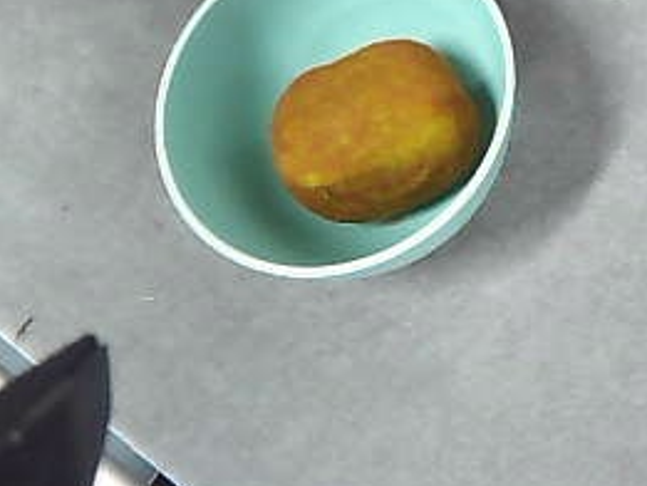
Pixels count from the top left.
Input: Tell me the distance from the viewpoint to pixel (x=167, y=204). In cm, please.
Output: About 42.8 centimeters from the camera.
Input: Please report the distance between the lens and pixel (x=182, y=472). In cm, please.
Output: 39.5 centimeters or so.
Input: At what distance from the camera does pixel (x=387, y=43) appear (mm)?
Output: Roughly 371 millimeters.
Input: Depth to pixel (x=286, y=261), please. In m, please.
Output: Its depth is about 0.360 meters.
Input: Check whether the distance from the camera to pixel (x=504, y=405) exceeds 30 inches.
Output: Nope
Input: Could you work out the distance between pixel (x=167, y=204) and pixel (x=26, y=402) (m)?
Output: Somewhere around 0.322 meters.
